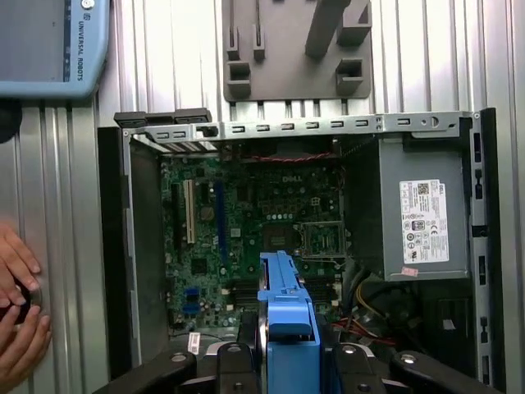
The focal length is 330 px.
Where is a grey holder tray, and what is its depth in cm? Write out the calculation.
Location: (292, 49)
Opposite edges: (224, 50), (371, 50)
Size in the image = 371 - 224 = 147 px
Real size: about 20.5 cm
Depth = focal length * real size / size in the image = 330 * 20.5 / 147 = 46.0 cm
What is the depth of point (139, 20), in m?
0.458
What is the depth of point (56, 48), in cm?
43.3
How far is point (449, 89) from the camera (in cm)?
45.5
